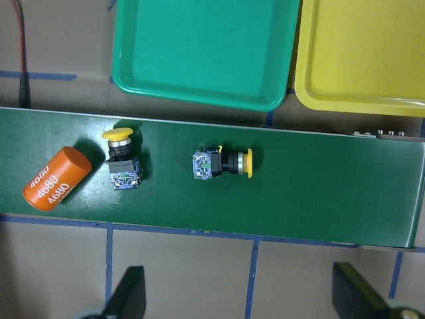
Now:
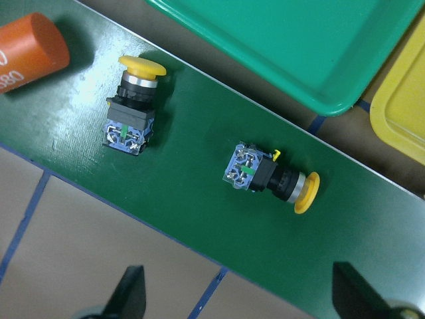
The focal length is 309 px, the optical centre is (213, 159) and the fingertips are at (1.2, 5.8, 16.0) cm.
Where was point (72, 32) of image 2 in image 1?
[88, 148]
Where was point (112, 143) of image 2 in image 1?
[120, 186]
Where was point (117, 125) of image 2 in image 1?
[118, 174]
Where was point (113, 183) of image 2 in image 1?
[133, 211]
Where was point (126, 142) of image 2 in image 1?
[128, 182]
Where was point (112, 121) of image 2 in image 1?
[114, 173]
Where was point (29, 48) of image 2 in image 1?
[68, 168]
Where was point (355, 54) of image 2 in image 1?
[273, 63]
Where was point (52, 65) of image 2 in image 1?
[83, 172]
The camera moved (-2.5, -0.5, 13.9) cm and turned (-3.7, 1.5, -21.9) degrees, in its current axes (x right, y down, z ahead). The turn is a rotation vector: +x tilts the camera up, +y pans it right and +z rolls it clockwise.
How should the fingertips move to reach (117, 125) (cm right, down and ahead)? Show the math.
In image 1: (118, 174)
Lens distortion: small
With the camera's turn undone = (118, 174) rotated by (3.7, -1.5, 21.9) degrees = (114, 116)
Parallax in y = 116 - 125 = -9 px, too small to triangulate
Estimated depth ≈ 25.8 cm
Right of the camera = (x - centre x) × depth / focal length = (117 - 213) × 25.8 / 309 = -8.0 cm
Down from the camera = (y - centre y) × depth / focal length = (125 - 159) × 25.8 / 309 = -2.8 cm
From the fingertips = (right, down, depth) - fingertips = (-8.0, -2.8, 25.8) - (1.2, 5.8, 16.0) = (-9.2, -8.6, 9.8) cm
Between the fingers? no
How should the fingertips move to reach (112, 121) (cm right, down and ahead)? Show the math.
In image 1: (114, 173)
Lens distortion: small
With the camera's turn undone = (114, 173) rotated by (3.7, -1.5, 21.9) degrees = (111, 114)
Parallax in y = 114 - 121 = -7 px, too small to triangulate
Estimated depth ≈ 25.8 cm
Right of the camera = (x - centre x) × depth / focal length = (112 - 213) × 25.8 / 309 = -8.4 cm
Down from the camera = (y - centre y) × depth / focal length = (121 - 159) × 25.8 / 309 = -3.2 cm
From the fingertips = (right, down, depth) - fingertips = (-8.4, -3.2, 25.8) - (1.2, 5.8, 16.0) = (-9.6, -9.0, 9.8) cm
Between the fingers? no
